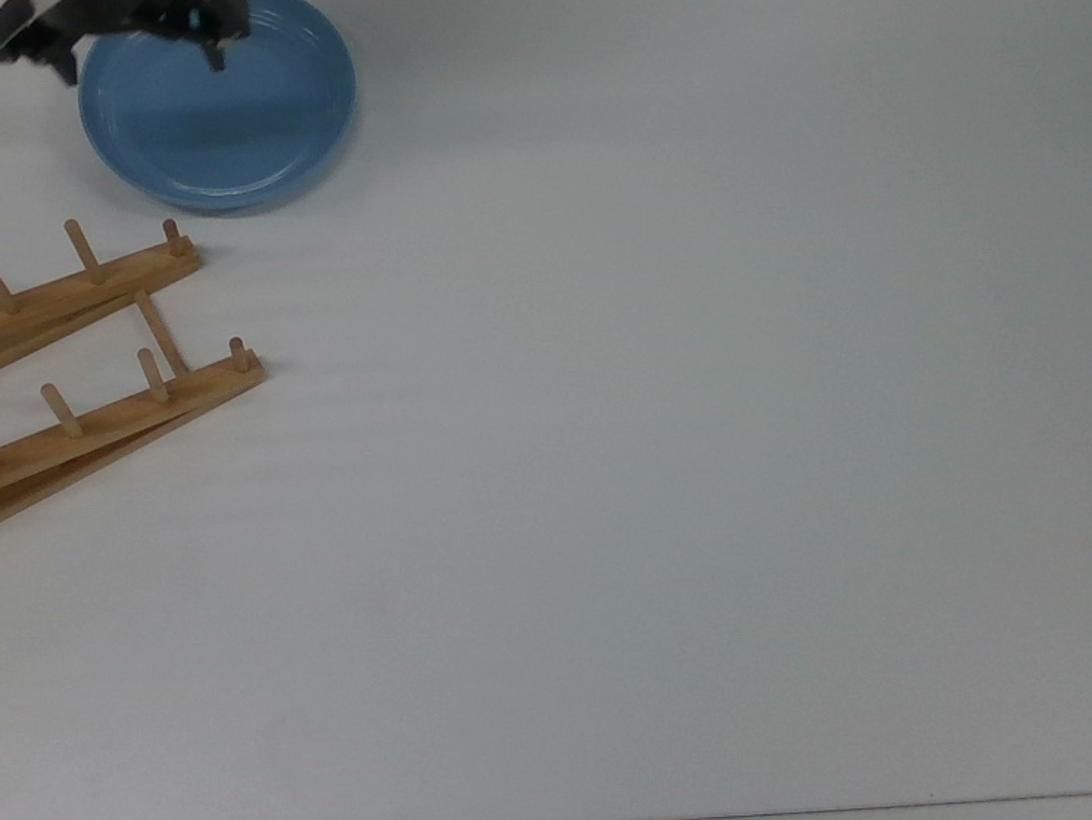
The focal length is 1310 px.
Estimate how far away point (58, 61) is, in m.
0.798
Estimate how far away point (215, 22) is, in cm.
78.1
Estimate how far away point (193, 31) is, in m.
0.775
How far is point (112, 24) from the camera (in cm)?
70.8
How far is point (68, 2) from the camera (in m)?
0.677
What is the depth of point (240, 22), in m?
0.770
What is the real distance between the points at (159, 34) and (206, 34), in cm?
3.0
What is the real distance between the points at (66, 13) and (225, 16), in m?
0.101
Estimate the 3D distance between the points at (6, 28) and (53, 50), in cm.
13.1
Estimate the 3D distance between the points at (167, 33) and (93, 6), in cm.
7.9
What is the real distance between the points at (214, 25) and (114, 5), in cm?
9.5
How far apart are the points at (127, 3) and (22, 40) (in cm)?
11.5
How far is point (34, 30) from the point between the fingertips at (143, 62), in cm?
7.3
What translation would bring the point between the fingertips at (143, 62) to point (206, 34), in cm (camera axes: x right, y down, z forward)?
5.0, -0.7, -5.4
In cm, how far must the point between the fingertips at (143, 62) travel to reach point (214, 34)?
7.4
